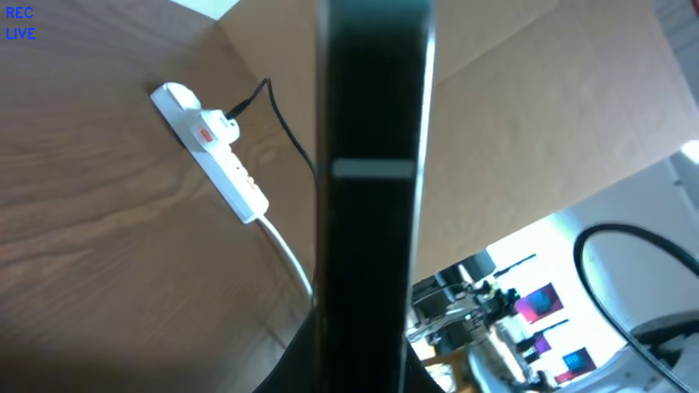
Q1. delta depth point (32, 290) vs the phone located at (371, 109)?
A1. Around 179 mm, I think.

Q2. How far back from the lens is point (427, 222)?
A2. Estimated at 887 mm.

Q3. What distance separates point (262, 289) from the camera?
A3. Roughly 442 mm.

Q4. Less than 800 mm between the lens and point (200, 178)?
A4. yes

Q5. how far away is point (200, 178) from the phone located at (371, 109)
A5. About 448 mm.

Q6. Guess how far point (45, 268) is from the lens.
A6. Approximately 238 mm.

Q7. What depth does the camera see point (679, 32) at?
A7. 2381 mm, roughly.

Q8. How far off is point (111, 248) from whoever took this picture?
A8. Estimated at 290 mm.

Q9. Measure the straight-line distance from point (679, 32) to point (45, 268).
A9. Straight line: 3435 mm.

